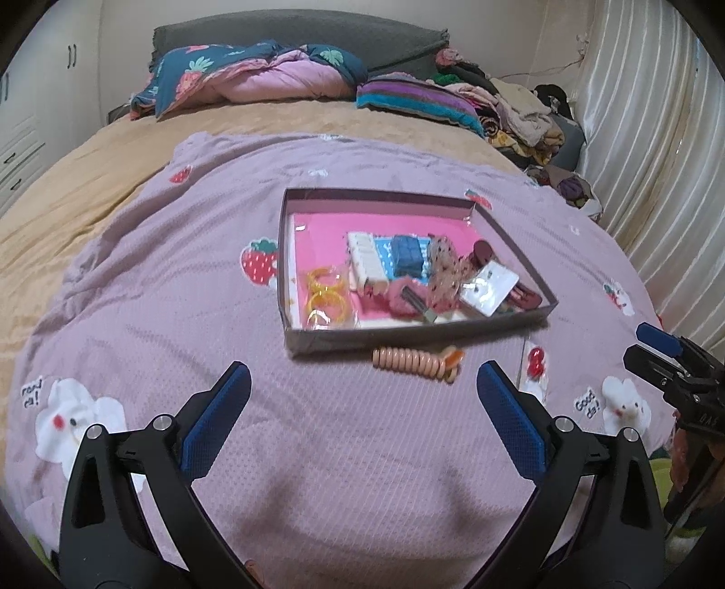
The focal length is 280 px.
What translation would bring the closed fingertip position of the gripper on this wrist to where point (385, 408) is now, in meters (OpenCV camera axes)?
(0.019, 0.058, 0.074)

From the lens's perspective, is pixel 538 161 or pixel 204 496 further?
pixel 538 161

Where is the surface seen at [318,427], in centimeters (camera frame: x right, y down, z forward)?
(-3.2, 10.1, 18.6)

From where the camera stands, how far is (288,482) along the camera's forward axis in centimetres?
15.3

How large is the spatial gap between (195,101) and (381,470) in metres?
1.377

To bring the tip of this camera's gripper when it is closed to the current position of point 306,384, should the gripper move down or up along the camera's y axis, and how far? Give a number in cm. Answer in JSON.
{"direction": "down", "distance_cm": 4.0}

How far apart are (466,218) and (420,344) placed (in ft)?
0.928

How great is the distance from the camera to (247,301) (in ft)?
0.831

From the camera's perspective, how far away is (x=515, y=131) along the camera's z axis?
1374 mm

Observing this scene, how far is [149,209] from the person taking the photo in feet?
1.000

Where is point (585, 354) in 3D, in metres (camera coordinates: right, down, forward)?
(0.289, 0.084, 0.269)

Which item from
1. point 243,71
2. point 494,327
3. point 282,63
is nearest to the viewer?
point 494,327

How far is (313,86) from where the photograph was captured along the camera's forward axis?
99.5 cm

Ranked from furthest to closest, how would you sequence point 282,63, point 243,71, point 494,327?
point 282,63 → point 243,71 → point 494,327

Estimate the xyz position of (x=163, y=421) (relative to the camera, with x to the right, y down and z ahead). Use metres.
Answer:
(-0.060, 0.040, 0.061)

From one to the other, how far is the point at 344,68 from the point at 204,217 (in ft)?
3.677

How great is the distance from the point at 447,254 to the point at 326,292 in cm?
14.3

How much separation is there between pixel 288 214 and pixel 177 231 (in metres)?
0.154

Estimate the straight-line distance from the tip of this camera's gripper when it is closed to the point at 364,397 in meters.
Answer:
0.093

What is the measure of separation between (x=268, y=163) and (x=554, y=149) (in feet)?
6.325

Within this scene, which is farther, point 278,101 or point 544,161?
point 544,161

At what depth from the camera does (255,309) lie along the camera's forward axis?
0.248m

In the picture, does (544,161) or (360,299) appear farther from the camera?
(544,161)

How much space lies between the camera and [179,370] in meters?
0.186

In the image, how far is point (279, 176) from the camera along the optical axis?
423 mm

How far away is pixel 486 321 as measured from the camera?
0.243 metres

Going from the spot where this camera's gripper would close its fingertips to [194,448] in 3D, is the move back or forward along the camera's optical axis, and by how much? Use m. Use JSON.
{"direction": "back", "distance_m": 0.073}
